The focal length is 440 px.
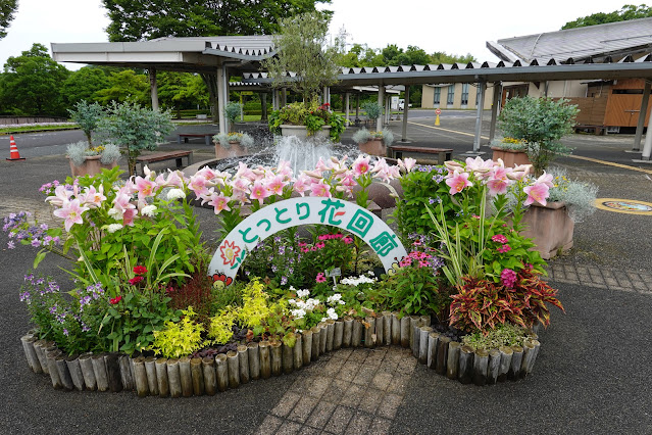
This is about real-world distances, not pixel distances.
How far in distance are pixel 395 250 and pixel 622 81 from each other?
2564cm

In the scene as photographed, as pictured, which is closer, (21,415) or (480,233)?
(21,415)

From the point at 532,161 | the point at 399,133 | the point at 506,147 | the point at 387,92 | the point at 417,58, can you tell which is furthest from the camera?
the point at 417,58

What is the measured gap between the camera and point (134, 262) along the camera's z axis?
3297mm

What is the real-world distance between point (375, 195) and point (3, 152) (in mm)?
15820

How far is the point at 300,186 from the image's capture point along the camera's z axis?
13.0 ft

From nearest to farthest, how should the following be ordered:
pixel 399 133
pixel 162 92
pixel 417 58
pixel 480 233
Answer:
pixel 480 233 < pixel 399 133 < pixel 162 92 < pixel 417 58

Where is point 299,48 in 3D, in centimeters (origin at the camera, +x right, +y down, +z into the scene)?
(-67, -429, 1105)

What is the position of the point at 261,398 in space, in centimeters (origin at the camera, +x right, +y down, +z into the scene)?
(-42, 119, 286)

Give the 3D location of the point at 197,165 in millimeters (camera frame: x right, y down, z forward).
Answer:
(-2570, -1030, 8703)

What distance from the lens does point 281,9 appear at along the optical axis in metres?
29.9

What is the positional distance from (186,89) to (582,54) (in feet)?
93.1

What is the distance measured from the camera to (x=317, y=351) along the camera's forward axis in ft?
10.8

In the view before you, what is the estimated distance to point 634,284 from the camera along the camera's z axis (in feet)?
15.1

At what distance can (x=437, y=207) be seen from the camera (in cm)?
384

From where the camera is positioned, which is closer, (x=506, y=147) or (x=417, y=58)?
(x=506, y=147)

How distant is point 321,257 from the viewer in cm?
403

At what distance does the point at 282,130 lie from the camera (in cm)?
1087

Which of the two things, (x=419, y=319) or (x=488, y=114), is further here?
(x=488, y=114)

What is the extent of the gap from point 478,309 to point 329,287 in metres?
1.33

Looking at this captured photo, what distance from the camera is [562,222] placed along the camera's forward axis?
5348 mm

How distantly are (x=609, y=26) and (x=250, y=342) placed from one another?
29.8m

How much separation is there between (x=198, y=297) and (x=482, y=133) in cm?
2475
